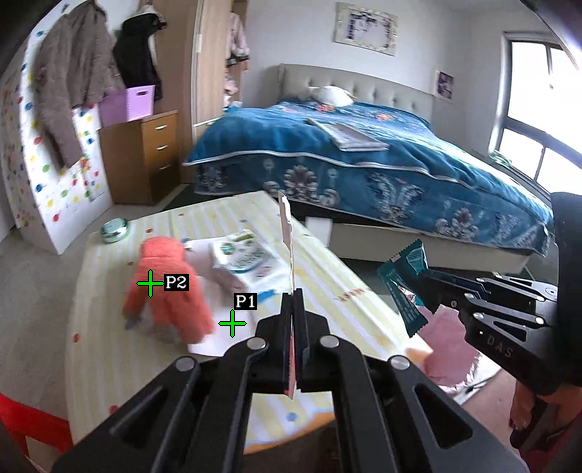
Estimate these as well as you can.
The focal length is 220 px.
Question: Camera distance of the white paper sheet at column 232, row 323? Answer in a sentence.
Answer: Along the camera's viewing axis, the white paper sheet at column 232, row 323 is 24.7 cm out.

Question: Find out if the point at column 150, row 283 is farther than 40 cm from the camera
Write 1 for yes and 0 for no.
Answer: 0

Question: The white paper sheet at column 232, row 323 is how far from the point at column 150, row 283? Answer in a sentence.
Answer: The point at column 150, row 283 and the white paper sheet at column 232, row 323 sit about 10.9 cm from each other.

